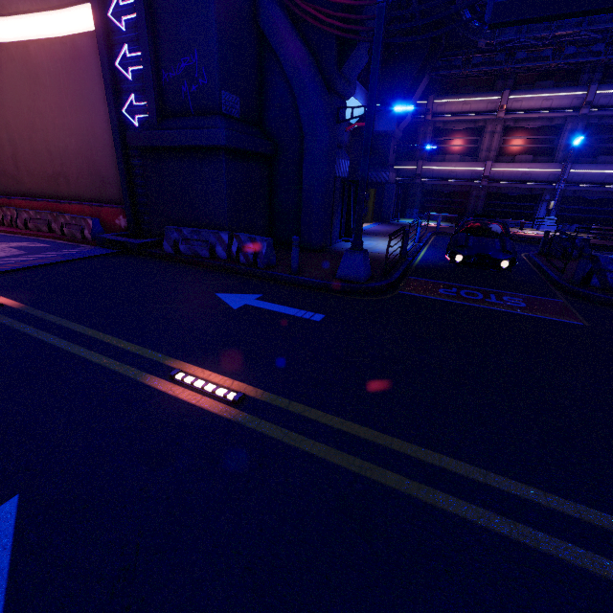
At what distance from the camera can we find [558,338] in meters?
6.23

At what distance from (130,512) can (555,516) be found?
3755 millimetres

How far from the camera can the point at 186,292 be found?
7754 mm

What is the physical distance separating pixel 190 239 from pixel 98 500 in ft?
29.8

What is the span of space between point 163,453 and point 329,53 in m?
14.2

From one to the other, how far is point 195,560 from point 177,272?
27.1 feet

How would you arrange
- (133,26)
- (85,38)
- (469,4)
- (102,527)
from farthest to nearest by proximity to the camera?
(85,38)
(133,26)
(469,4)
(102,527)

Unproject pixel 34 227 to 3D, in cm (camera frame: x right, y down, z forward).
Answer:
(-1239, -359, 1394)

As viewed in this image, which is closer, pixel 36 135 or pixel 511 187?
pixel 36 135

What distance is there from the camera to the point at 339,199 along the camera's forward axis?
1384 centimetres

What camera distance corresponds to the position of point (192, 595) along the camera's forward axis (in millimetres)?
2127

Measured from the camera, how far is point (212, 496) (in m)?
2.79

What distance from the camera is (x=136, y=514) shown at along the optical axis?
103 inches

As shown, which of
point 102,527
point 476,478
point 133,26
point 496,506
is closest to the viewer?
point 102,527

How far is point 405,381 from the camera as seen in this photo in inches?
181

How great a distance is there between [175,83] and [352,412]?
12050 mm

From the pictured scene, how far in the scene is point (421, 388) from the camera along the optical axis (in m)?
4.46

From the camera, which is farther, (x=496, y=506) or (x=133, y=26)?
(x=133, y=26)

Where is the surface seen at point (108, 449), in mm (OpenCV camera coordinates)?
(-2078, 1505, 3221)

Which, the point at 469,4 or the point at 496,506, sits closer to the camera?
the point at 496,506

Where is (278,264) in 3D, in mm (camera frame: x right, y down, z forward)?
(-923, -1361, 10016)

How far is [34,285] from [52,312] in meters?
2.25

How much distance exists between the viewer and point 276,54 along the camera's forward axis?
11000 mm
